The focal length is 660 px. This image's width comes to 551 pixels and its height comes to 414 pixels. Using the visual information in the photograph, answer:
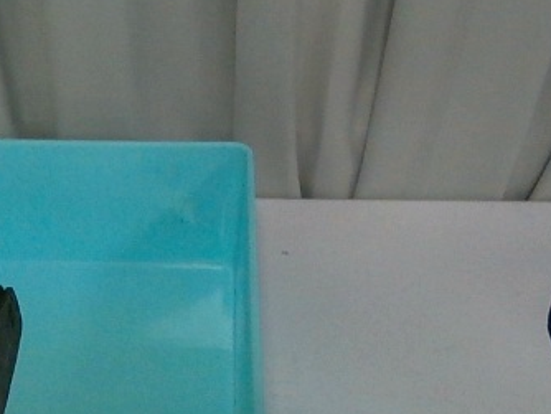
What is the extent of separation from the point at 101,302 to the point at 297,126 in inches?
7.84

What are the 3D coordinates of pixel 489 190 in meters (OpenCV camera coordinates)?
(0.181, -0.015, 0.579)

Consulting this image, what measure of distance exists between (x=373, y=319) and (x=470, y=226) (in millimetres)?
146

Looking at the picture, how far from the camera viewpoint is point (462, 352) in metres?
0.448

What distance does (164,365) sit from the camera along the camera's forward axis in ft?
1.342

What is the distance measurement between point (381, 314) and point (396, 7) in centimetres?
21.2

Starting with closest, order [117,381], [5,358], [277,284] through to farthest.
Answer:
[5,358] < [117,381] < [277,284]

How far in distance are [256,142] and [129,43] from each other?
0.418ft

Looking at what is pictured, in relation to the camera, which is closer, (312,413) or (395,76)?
(312,413)

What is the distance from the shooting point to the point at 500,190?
0.580 m

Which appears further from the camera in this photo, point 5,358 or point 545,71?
point 545,71

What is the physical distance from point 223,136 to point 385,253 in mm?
155

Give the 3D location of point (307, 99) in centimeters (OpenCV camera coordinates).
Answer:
(2.4, -8.2, 50.1)

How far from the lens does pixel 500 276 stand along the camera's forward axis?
0.510 m

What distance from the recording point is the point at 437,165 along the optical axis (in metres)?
0.555

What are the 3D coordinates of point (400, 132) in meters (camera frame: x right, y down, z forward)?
(0.097, -0.059, 0.528)

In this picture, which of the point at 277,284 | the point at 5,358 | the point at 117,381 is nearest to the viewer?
the point at 5,358

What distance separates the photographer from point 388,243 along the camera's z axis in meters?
0.532

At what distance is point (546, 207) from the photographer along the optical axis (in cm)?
58.9

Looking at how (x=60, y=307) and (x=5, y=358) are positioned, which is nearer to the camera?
(x=5, y=358)

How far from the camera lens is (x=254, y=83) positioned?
0.479 meters

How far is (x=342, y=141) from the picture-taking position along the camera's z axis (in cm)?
52.9

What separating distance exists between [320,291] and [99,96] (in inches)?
8.51
